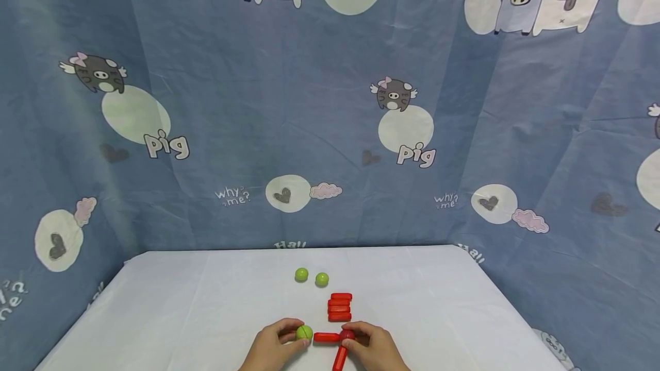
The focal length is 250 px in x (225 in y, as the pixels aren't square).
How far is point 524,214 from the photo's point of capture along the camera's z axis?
0.636 metres

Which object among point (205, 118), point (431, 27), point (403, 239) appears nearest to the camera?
point (431, 27)

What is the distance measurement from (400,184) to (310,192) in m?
0.260

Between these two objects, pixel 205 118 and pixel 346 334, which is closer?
pixel 346 334

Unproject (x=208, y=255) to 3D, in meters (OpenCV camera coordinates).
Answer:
(-0.369, 0.222, 0.710)

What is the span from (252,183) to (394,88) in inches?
17.21

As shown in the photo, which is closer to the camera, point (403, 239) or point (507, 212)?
point (507, 212)

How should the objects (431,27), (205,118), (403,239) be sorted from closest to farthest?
(431,27)
(205,118)
(403,239)

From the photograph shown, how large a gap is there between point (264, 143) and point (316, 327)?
477 millimetres

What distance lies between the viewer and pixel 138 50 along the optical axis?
18.87 inches

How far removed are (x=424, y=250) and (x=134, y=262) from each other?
827 mm

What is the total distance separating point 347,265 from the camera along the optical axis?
2.375 ft

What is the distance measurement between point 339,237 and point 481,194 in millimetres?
449

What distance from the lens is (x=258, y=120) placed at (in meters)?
0.585

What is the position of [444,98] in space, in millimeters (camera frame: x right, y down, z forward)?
(247, -226, 583)

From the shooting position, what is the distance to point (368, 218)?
0.786 m

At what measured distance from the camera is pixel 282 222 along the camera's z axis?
2.433 ft

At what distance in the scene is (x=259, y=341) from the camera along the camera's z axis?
460 millimetres

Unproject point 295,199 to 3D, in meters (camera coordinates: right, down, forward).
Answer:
(-0.121, 0.045, 0.702)

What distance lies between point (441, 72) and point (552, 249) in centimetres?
50.8

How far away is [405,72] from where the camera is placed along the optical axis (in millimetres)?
545

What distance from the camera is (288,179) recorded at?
66.6cm
